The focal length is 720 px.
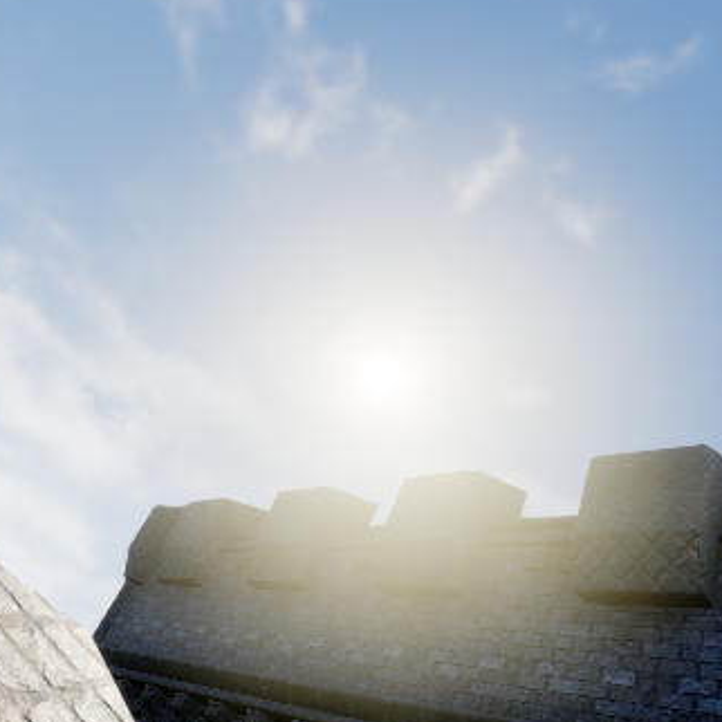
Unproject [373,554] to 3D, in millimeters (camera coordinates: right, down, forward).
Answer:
(117, 3092, 11382)

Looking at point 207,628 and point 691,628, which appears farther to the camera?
point 207,628

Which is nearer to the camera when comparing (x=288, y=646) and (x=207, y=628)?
(x=288, y=646)

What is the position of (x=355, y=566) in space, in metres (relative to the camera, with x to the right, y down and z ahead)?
(-0.16, 3.29, 11.40)

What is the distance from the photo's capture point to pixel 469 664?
29.6 feet

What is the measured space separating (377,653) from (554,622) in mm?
2525

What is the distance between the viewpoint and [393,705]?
914 cm

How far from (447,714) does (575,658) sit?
1633 millimetres

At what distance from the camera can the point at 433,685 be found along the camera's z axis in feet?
29.8

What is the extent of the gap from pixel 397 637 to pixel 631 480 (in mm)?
3691

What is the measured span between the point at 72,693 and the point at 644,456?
847 centimetres

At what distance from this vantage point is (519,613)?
9.17 m

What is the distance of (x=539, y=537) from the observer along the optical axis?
9.76 m

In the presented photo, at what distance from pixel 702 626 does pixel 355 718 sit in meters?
4.43

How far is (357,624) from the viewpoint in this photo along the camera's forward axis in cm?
1056

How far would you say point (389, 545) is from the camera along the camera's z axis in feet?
35.0

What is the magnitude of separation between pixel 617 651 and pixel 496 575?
1.95m

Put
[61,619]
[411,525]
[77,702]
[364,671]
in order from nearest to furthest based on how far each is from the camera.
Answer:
1. [77,702]
2. [61,619]
3. [364,671]
4. [411,525]

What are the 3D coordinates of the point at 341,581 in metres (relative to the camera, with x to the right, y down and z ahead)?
(-0.38, 3.56, 11.43)

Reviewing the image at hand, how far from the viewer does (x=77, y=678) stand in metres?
1.90

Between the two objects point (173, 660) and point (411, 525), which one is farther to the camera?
point (173, 660)

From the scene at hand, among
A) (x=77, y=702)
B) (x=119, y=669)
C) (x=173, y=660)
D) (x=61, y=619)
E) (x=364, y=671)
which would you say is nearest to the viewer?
(x=77, y=702)

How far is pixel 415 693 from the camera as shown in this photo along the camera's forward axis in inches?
359
